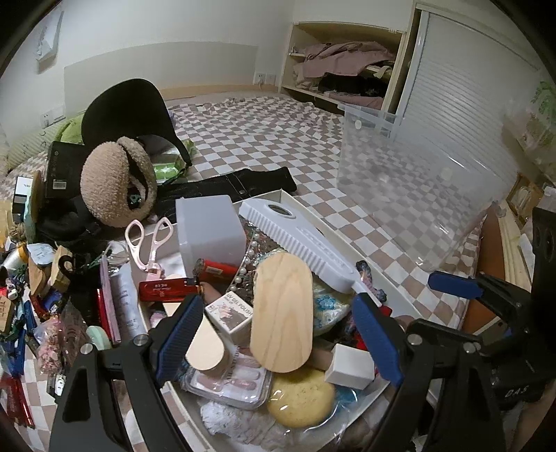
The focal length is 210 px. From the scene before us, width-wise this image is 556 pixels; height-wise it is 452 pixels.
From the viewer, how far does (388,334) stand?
73mm

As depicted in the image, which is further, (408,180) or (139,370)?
(408,180)

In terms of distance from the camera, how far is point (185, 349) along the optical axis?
82 mm

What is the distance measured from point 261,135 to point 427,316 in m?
0.680

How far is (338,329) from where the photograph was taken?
0.191 metres

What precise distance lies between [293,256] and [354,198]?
348mm

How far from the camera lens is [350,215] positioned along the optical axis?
41.8 cm

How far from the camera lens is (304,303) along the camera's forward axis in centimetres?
15.5

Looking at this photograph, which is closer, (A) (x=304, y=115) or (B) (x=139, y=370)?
(B) (x=139, y=370)

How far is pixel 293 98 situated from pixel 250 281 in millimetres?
1455

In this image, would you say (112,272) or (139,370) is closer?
(139,370)

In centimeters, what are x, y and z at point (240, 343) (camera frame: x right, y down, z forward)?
(-3.0, 8.8, 16.3)

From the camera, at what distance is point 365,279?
0.817 ft

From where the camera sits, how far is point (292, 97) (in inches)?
49.01

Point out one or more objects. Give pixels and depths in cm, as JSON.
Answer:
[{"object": "open wardrobe", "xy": [343, 62], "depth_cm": 81.1}, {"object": "bed", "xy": [263, 138], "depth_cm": 64.4}]

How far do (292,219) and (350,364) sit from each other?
0.163 metres

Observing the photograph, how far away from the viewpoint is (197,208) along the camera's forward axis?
22.5cm

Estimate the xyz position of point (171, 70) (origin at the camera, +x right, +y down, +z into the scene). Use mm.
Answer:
(-560, -909, 777)
